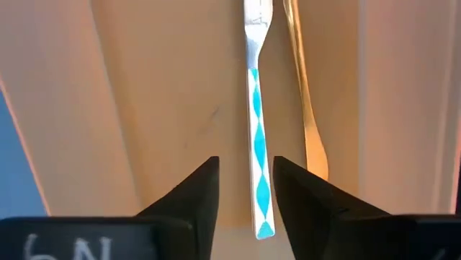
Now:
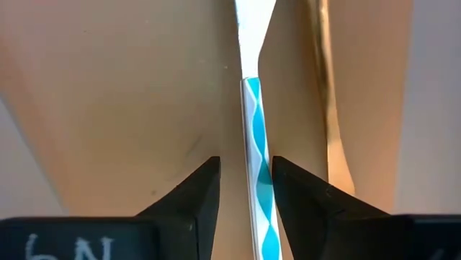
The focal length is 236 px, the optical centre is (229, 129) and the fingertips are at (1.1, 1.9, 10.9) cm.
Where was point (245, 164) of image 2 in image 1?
[247, 128]
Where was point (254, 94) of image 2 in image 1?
[254, 79]
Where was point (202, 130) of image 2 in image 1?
[220, 102]
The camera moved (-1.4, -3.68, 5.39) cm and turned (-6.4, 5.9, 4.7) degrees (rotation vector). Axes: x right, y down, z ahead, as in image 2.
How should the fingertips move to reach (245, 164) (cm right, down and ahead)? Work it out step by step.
Same point in image 1: (247, 128)
Lens distortion: small
Corrected for the turn = (247, 128) rotated by (6.4, -5.9, -4.7) degrees = (221, 101)
Parallax in y = 101 - 164 = -63 px
Pixels from centre = 101 - 129 = -28 px
Depth = (focal length × move down - pixels from centre × move ahead) / parallax = (236 × (-3.68) - (-28) × 5.39) / (-63) = (-868.48 - (-150.92)) / (-63) = -717.56 / (-63) = 11.4 cm
Right of the camera = (x - centre x) × depth / focal length = (245 - 229) × 11.4 / 236 = 0.8 cm
Down from the camera = (y - centre y) × depth / focal length = (164 - 129) × 11.4 / 236 = 1.7 cm
From the fingertips = (right, down, depth) - fingertips = (0.8, 1.7, 11.4) - (1.1, 1.9, 10.9) = (-0.3, -0.2, 0.5) cm
Is that point where the fingertips would close? maybe
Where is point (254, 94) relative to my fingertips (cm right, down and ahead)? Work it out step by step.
Same point in image 1: (254, 79)
Lens distortion: small
Corrected for the turn = (254, 79) rotated by (6.4, -5.9, -4.7) degrees = (225, 50)
Parallax in y = 50 - 94 = -44 px
Pixels from centre = 50 - 129 = -79 px
Depth = (focal length × move down - pixels from centre × move ahead) / parallax = (236 × (-3.68) - (-79) × 5.39) / (-44) = (-868.48 - (-425.81)) / (-44) = -442.67 / (-44) = 10.1 cm
Right of the camera = (x - centre x) × depth / focal length = (254 - 229) × 10.1 / 236 = 1.1 cm
Down from the camera = (y - centre y) × depth / focal length = (94 - 129) × 10.1 / 236 = -1.5 cm
From the fingertips = (right, down, depth) - fingertips = (1.1, -1.5, 10.1) - (1.1, 1.9, 10.9) = (0.0, -3.4, -0.8) cm
Is that point where the fingertips would close? no
